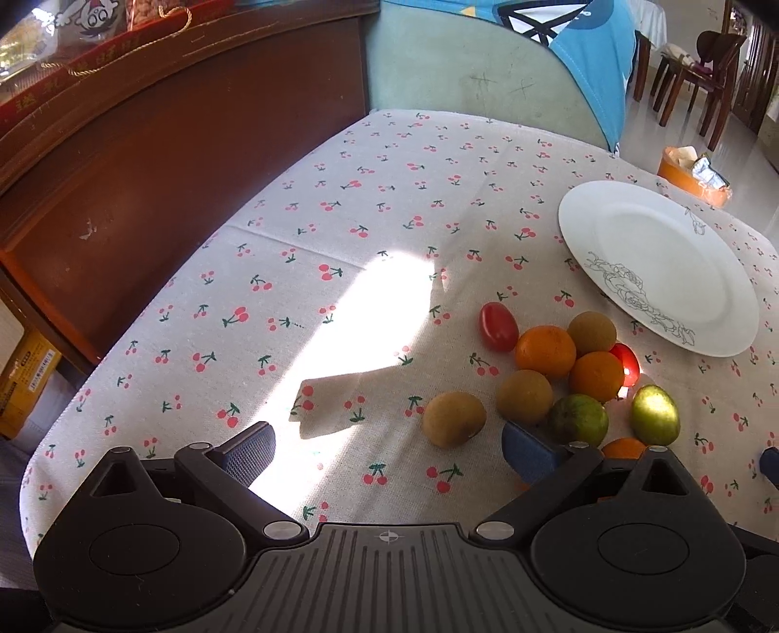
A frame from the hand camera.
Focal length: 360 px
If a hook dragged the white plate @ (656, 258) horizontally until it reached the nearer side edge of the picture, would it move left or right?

right

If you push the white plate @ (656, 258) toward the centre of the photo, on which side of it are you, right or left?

right

